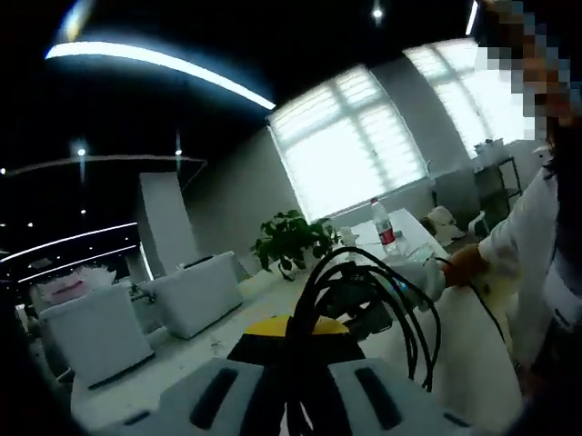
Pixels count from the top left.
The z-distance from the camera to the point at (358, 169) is 2345 mm.
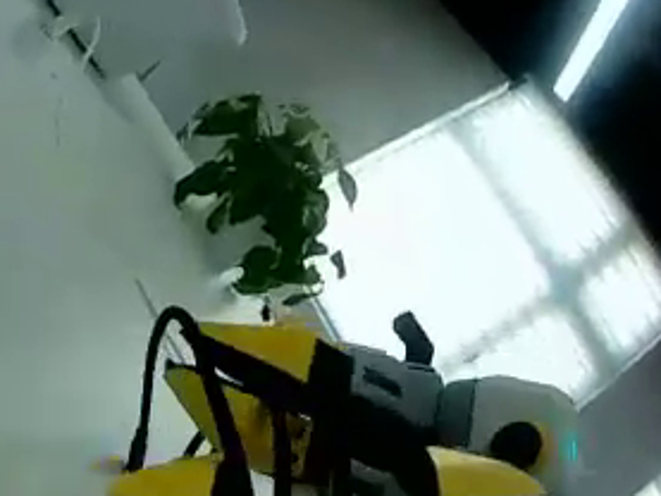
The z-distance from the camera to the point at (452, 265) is 2644 mm.
